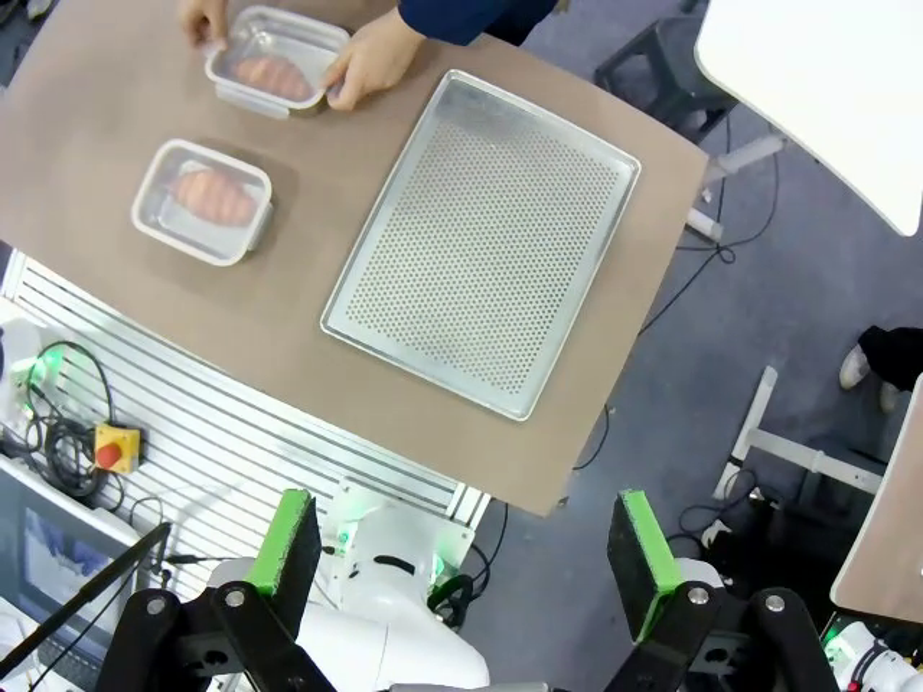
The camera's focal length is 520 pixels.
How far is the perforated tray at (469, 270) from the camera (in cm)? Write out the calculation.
True size ≈ 30.8 cm
Opposite edges: (380, 195), (586, 292)
Size in pixels = √((586 - 380)² + (292 - 195)²) = 228 px
Distance = focal length × true size / size in pixels = 520 × 30.8 / 228 = 70.2 cm
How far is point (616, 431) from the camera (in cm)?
164.5
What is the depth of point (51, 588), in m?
0.740
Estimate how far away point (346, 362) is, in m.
0.686
